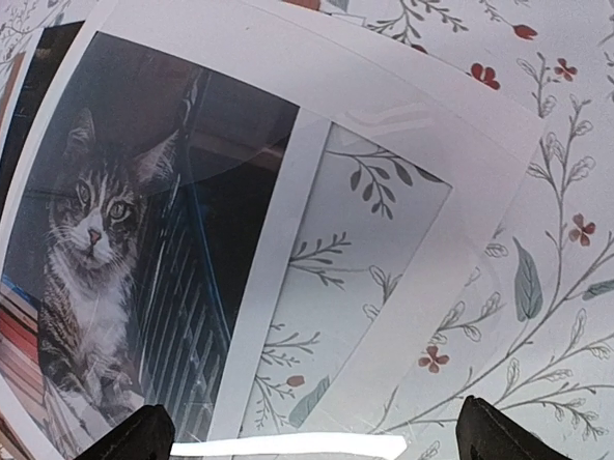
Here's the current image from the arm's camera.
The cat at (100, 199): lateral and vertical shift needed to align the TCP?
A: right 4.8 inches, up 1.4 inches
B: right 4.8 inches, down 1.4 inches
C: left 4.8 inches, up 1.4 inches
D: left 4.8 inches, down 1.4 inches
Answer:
C
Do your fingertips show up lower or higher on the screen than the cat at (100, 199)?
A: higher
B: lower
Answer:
B
